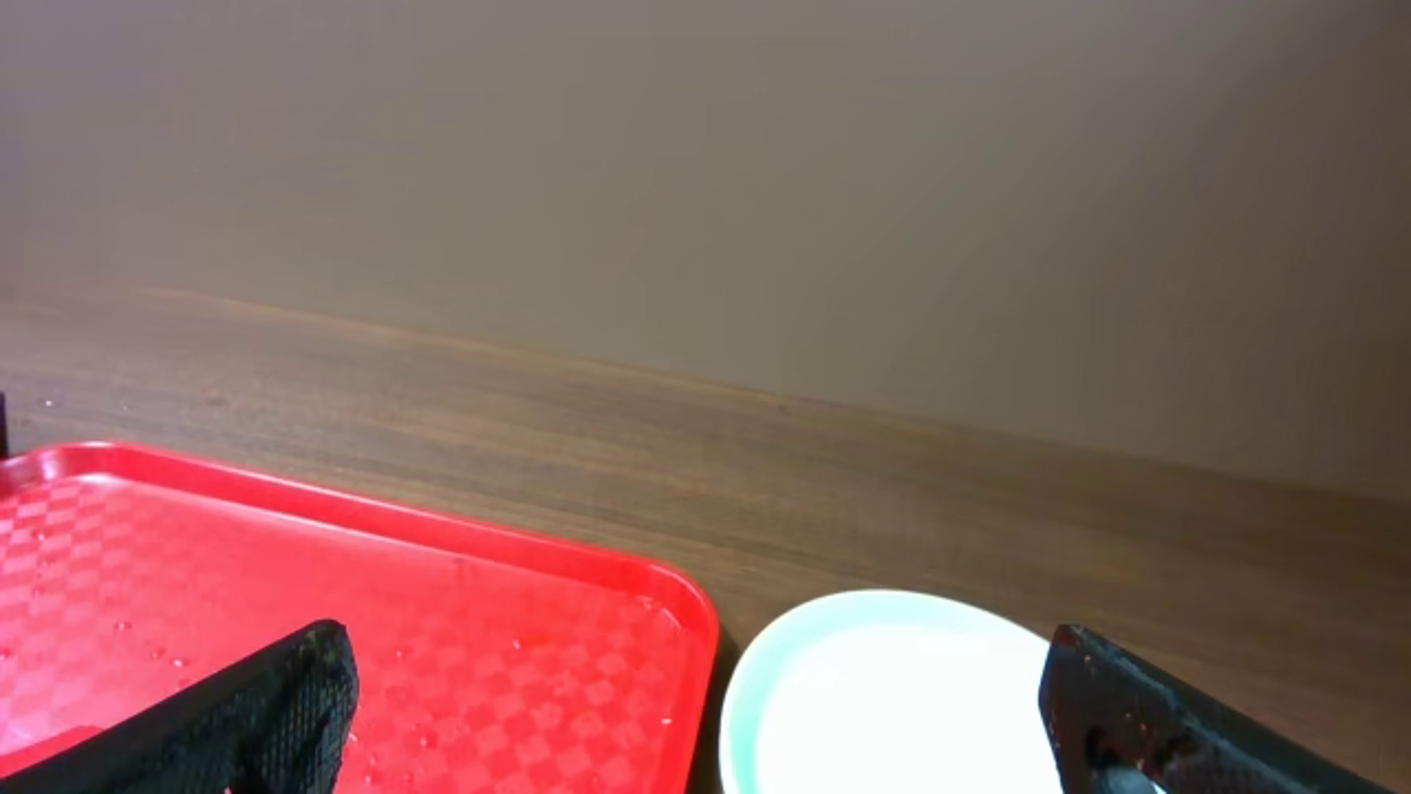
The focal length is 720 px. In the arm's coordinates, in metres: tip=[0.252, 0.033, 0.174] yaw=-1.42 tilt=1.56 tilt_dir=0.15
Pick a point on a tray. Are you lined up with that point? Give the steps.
Tray: pixel (536, 638)
Spot straight below the gripper: below the image
Error right in the image ≈ -0.055 m
Error up in the image ≈ 0.185 m
Image right, in the arm's axes = (cos(yaw), sin(yaw)) = (cos(-1.42), sin(-1.42)) = (0.150, -0.989)
Image up, in the arm's axes = (-sin(yaw), cos(yaw)) = (0.989, 0.150)
Move = error right × image right + error up × image up = -0.055 × (0.150, -0.989) + 0.185 × (0.989, 0.150) = (0.175, 0.082) m
New position = tip + move = (0.252, 0.033) + (0.175, 0.082) = (0.427, 0.115) m
Length of the move = √(0.175² + 0.082²) = 0.193 m
Lined up (within 0.02 m)? 0.193 ≥ 0.02, so no
